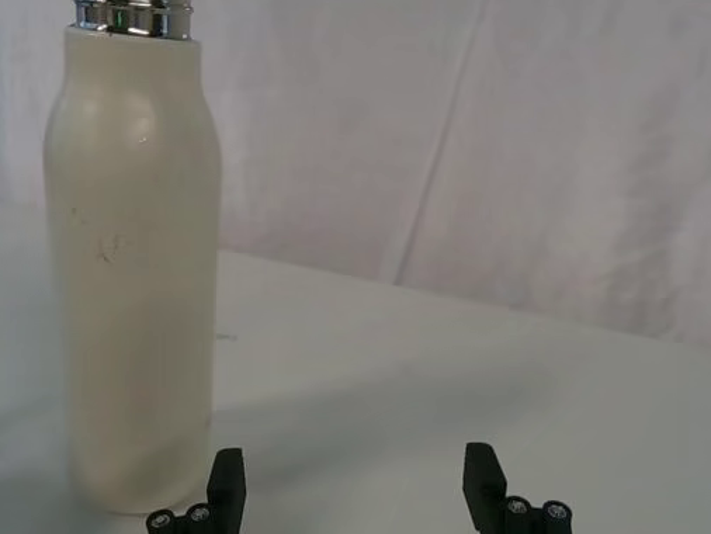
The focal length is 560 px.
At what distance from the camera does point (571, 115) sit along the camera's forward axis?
20.18 inches

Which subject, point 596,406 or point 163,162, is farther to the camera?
point 596,406

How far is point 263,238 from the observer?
0.616 meters

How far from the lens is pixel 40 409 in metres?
0.303

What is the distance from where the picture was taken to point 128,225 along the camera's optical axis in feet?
0.621

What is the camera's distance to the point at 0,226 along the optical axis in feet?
1.816

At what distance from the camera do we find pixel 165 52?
18.5cm

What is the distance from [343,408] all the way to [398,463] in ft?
0.183

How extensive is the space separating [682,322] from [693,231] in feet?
0.309

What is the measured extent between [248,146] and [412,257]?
209mm

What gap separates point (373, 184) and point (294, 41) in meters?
0.158

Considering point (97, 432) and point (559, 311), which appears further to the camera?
point (559, 311)

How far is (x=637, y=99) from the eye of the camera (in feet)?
1.637

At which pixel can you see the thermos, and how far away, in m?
[131,260], 0.195 m

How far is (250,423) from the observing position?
0.320m

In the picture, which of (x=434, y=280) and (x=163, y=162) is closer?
(x=163, y=162)

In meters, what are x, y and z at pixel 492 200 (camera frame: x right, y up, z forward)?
(0.133, 0.065, 0.548)

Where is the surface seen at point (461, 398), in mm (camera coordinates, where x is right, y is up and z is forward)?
(72, -90, 378)
